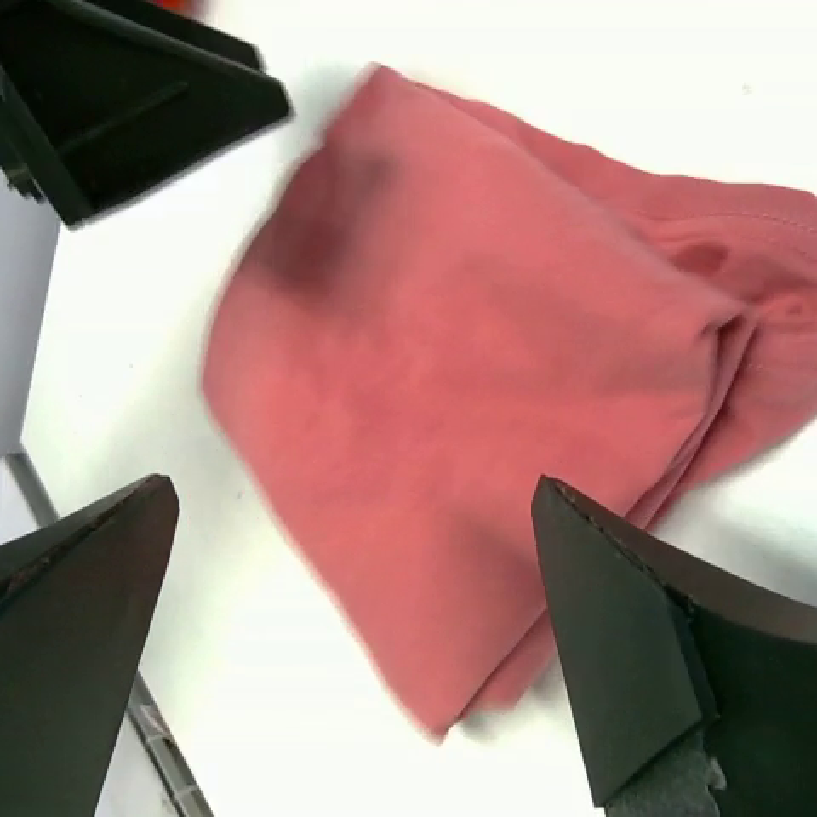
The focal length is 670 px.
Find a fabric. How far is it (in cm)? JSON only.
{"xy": [542, 349], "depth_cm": 22.9}
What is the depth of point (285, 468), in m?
0.315
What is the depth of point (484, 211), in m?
0.246
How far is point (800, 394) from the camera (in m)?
0.199
